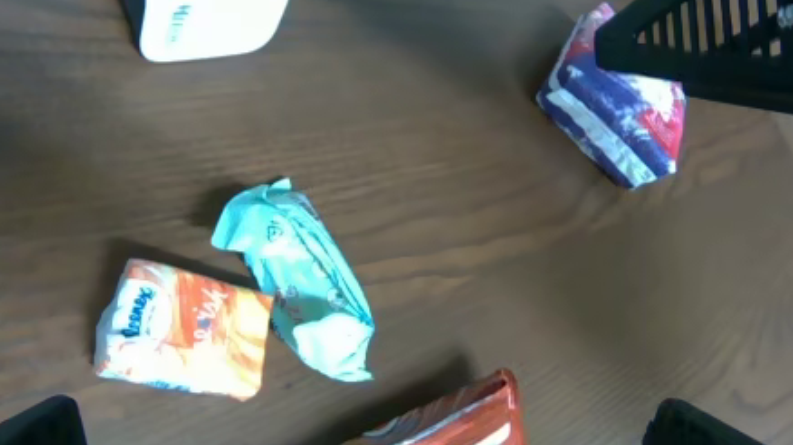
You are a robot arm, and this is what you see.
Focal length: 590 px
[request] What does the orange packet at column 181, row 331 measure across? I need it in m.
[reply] Around 0.074 metres
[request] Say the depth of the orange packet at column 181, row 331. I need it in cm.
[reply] Around 26.9 centimetres
